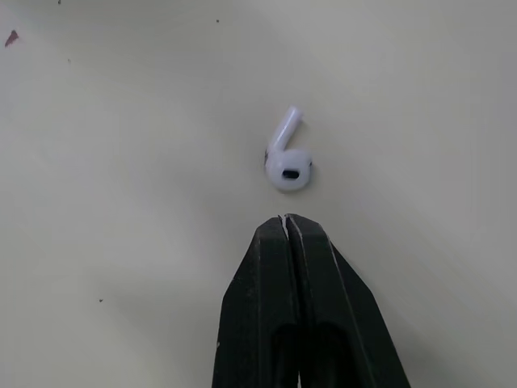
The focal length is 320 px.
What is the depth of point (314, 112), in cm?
12.0
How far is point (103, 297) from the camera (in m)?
0.093
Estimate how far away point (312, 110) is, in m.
0.120
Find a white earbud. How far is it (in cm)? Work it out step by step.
Pixel: (287, 166)
Edges: (288, 111), (288, 190)
Span in pixels = 190 - 111 = 79 px
True span ≈ 3.0 cm
Depth = focal length * true span / span in pixels = 320 * 3.0 / 79 = 12.2 cm
